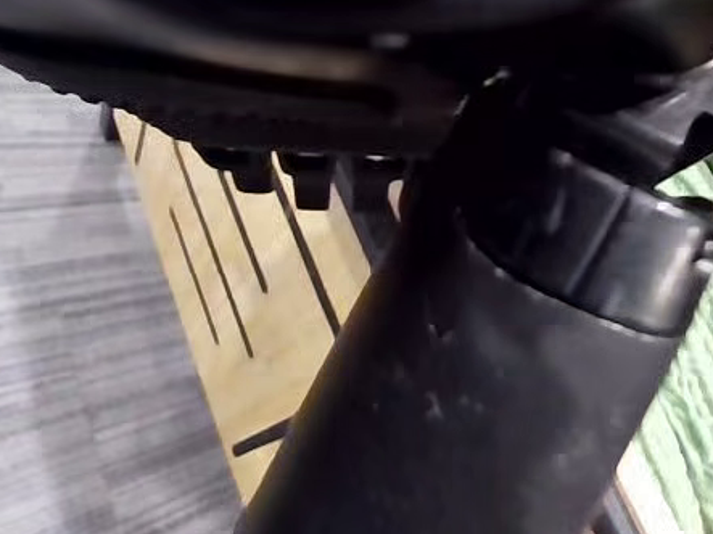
### Is the distance from the camera to the surface at (28,322) smaller than the distance from the camera to the surface at (354,139)? Return JSON.
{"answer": false}

### In the actual world, the surface at (53,258) is how far from the surface at (354,139)? I need it in millimetres. Return JSON.
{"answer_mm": 813}

### Estimate how far from the lens the surface at (36,473) is. I need it in millimetres. Return JSON.
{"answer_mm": 633}

### Give me the depth of the surface at (123,476). I need it in millimetres. Return JSON.
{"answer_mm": 674}

### More than 1000 mm between the camera and the surface at (53,258)? Return JSON.
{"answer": false}

### the surface at (358,324) vs the surface at (116,436), which is further away
Return JSON.
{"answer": "surface at (116,436)"}

### Distance between the surface at (36,473) and the surface at (358,324) please
I need it in millimetres. Return JSON.
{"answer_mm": 756}

### Length of the straight line joining the surface at (28,322) and the surface at (116,436)? I need it in millimetres. Return JSON.
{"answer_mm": 205}

